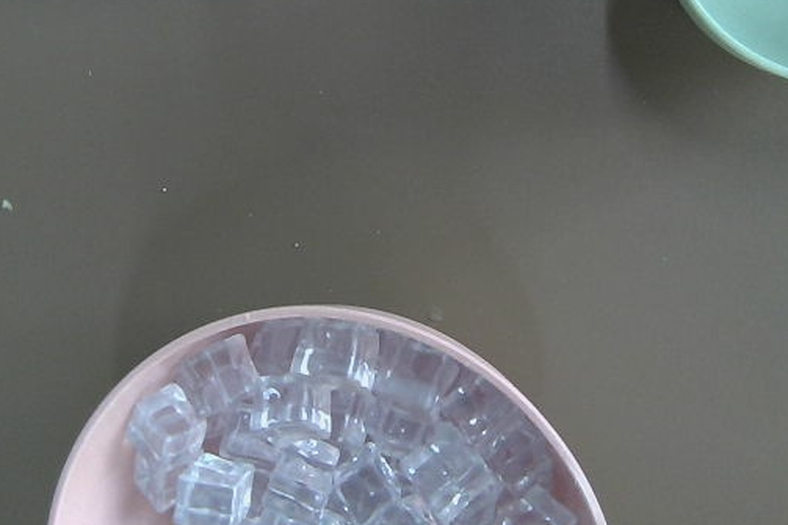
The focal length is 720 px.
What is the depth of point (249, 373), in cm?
27.9
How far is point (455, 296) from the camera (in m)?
0.335
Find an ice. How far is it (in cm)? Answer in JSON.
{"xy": [336, 350], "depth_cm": 25.0}
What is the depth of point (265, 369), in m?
0.277
